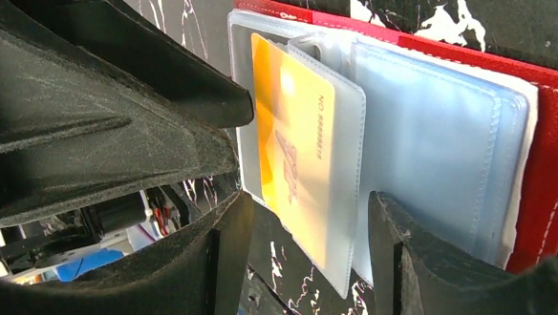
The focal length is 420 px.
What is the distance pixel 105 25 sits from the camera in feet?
0.551

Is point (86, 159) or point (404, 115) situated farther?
point (86, 159)

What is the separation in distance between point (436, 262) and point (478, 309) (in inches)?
1.36

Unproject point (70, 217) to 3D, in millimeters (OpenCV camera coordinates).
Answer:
(-197, 57, 420)

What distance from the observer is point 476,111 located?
0.099m

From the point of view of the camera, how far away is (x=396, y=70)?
0.387 feet

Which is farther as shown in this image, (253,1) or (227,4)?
(227,4)

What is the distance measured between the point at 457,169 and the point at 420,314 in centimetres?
5.6

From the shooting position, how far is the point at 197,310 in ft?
0.286

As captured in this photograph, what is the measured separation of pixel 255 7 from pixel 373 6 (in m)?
0.070

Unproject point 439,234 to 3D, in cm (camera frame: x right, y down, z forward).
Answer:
(4.9, 2.3, 12.1)

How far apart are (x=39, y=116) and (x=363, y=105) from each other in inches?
3.85

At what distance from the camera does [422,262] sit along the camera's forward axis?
0.078 meters

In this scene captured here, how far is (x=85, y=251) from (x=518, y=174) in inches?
16.67

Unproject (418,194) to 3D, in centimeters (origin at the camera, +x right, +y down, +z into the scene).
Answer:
(4.3, 1.1, 12.4)

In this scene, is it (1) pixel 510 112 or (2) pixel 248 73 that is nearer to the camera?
(1) pixel 510 112

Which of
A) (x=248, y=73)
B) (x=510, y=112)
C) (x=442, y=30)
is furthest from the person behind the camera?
(x=248, y=73)

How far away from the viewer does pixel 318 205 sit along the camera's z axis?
15.5cm

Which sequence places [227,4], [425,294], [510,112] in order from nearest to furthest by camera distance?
[425,294] < [510,112] < [227,4]

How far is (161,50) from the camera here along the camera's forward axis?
17.1cm

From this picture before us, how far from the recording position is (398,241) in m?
0.091

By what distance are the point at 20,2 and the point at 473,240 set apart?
177mm

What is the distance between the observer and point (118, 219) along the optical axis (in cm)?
45.0
